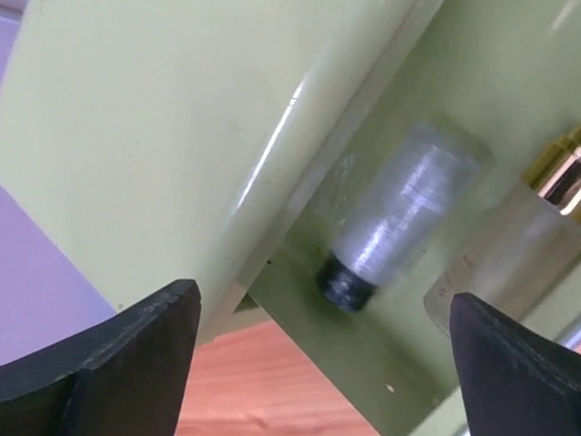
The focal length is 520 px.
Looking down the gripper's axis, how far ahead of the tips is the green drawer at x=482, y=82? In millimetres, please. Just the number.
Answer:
124
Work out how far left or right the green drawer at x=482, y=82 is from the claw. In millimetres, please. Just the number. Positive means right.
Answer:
69
